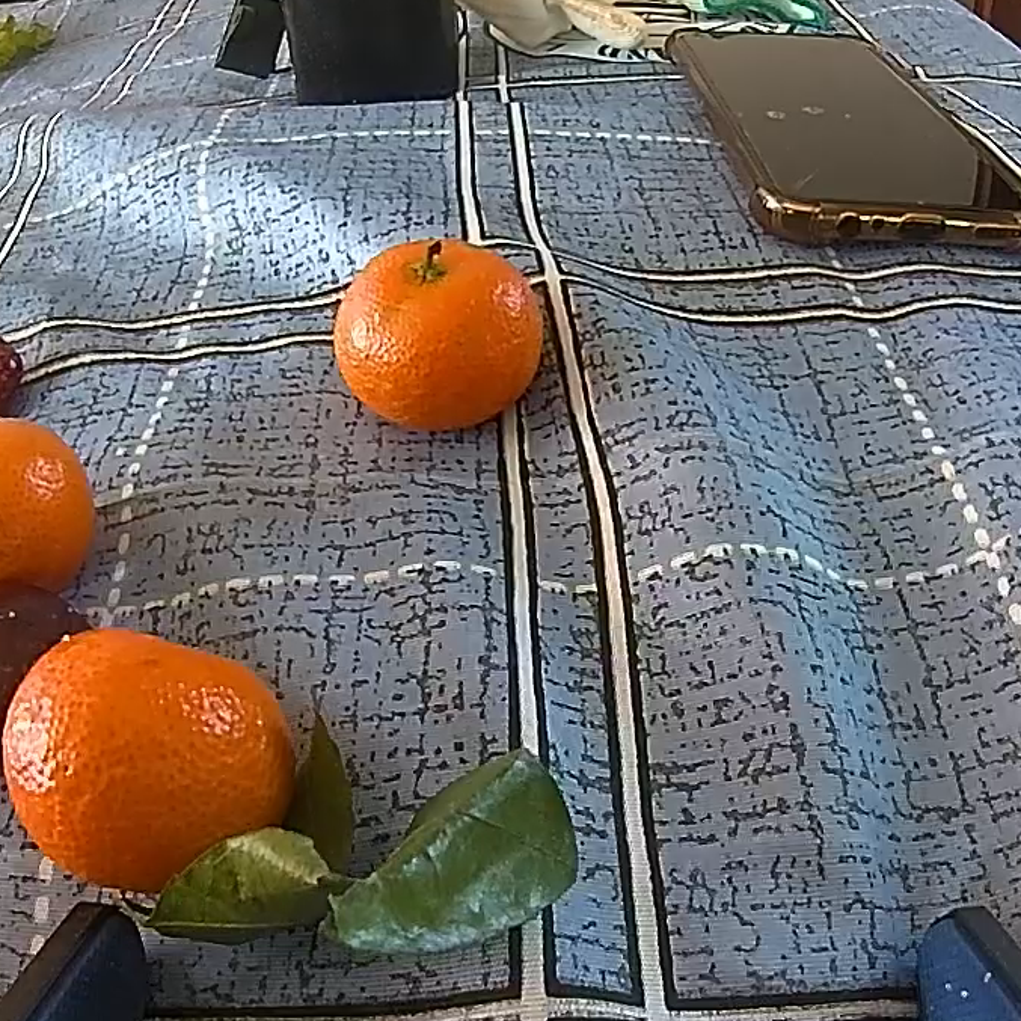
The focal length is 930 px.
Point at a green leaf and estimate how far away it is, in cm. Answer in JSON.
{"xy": [489, 854], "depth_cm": 9.8}
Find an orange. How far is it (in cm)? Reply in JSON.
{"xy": [439, 329], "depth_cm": 15.0}
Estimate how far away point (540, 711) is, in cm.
12.8
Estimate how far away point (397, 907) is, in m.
0.094
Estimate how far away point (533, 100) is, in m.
0.267
